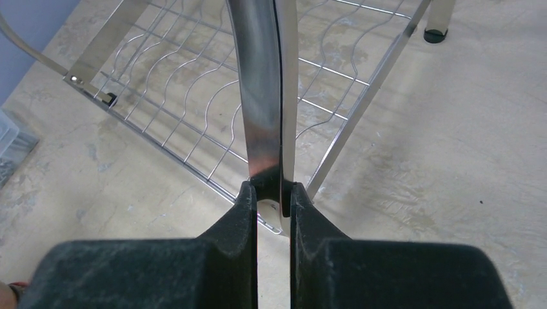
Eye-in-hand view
- the surface at (338, 290) camera distance: 0.031m
- the surface at (64, 55) ↔ the surface at (179, 65) distance: 0.280m
- the surface at (94, 96) distance to camera: 0.413m
- estimated depth of the surface at (498, 33): 0.291m
- farther of the surface at (456, 83) and the surface at (64, 55): the surface at (64, 55)
- the surface at (48, 217) distance from lens: 0.396m
- 3D distance between the surface at (94, 96) and the surface at (338, 290): 0.487m
